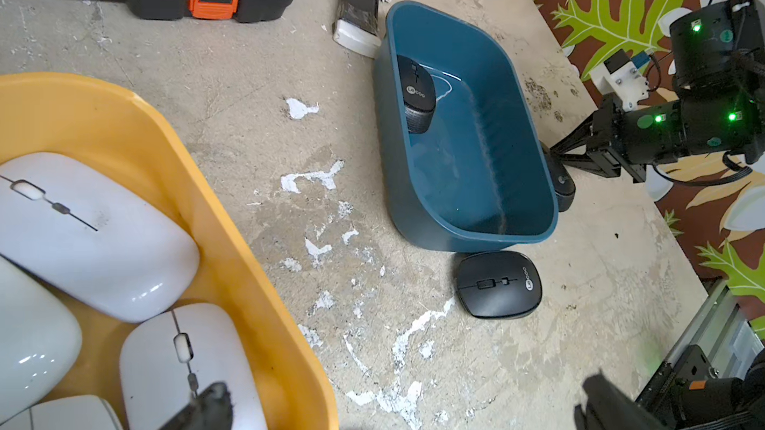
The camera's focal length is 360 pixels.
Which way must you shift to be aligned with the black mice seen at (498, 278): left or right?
Right.
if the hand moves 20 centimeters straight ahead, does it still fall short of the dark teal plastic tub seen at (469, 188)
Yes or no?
yes
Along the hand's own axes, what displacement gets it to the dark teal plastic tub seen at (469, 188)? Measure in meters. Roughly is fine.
It's 0.06 meters to the right, 0.08 meters down and 0.30 meters forward.
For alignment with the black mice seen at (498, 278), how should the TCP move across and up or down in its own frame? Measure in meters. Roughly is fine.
To line the gripper up with the black mice seen at (498, 278) in its own frame, it should move 0.08 meters to the right and 0.12 meters down.
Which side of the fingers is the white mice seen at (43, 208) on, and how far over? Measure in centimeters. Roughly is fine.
19 centimeters to the left or so.
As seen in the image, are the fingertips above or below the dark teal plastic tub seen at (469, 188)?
In the image, the fingertips are below the dark teal plastic tub seen at (469, 188).
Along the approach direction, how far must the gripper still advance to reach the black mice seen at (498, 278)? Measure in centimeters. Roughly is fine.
Around 20 centimeters to go.
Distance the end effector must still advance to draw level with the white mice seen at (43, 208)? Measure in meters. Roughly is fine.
Approx. 0.10 meters.
